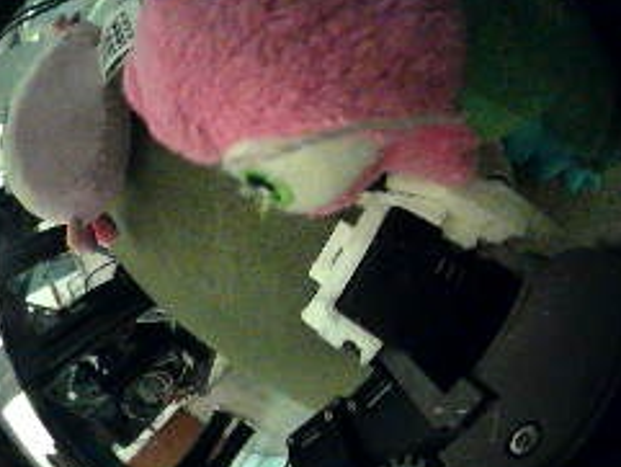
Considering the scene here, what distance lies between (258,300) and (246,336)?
0.044 m

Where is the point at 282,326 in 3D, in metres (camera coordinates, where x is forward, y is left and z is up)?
(0.110, 0.017, -0.056)

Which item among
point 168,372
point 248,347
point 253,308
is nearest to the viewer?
point 253,308

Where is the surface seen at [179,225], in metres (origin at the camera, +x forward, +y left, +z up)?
(0.106, 0.082, 0.004)

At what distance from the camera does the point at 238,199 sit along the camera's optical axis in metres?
0.088

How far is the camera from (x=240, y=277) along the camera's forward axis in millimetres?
105

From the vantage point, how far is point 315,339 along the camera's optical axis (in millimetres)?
107

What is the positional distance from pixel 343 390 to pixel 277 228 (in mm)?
133

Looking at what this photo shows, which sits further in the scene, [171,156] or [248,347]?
[248,347]

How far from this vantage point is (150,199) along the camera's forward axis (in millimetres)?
106

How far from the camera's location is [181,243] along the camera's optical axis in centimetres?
11.1

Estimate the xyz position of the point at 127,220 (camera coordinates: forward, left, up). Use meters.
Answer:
(0.128, 0.161, 0.010)

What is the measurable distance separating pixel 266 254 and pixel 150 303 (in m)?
0.312

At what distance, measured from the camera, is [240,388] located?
42.46 inches

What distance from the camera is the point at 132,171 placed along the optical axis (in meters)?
0.103

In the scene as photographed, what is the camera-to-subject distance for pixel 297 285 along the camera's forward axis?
0.314 ft

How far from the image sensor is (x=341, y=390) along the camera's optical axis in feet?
0.402

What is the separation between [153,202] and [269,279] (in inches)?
3.77

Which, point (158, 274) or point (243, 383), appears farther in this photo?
point (243, 383)

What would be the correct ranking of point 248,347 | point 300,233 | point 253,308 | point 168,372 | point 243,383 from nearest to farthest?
point 300,233 → point 253,308 → point 248,347 → point 168,372 → point 243,383

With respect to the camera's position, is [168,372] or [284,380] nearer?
[284,380]

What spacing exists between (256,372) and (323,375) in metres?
0.069

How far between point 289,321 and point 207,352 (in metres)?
0.411
